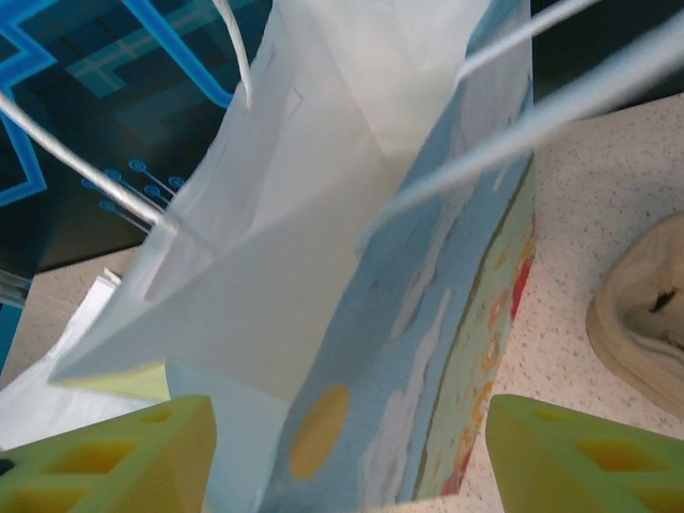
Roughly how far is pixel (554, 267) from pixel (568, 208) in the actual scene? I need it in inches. Best guess: 2.3 in.
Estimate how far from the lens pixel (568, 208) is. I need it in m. The camera is 0.368 m from pixel (568, 208).
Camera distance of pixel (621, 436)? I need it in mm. Its depth is about 70 mm.
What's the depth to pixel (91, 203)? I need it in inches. The depth is 19.8 in.
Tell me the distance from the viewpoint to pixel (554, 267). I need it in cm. About 35.3 cm from the camera.
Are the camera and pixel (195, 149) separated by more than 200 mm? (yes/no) Yes.
